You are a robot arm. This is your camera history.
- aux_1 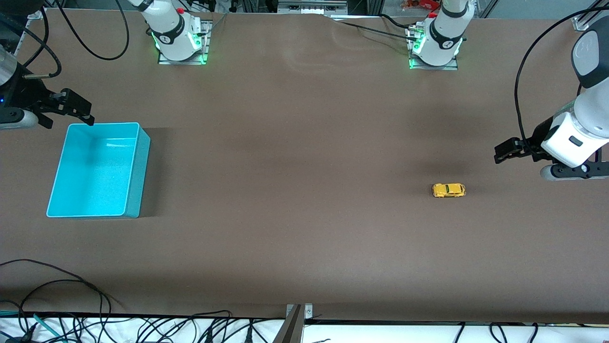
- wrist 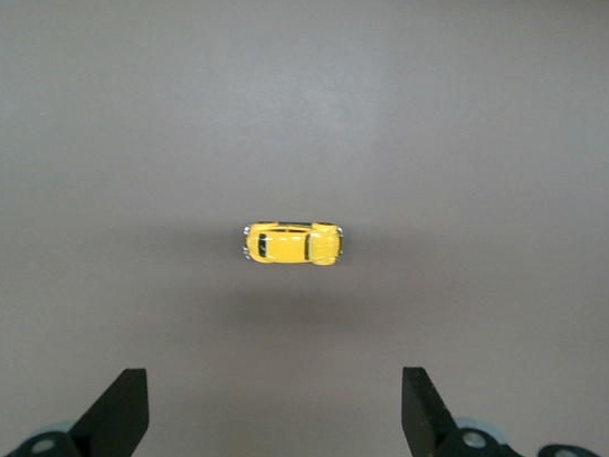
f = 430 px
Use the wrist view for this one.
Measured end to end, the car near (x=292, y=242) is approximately 10 centimeters.
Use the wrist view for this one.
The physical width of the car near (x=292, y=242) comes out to 4 centimeters.
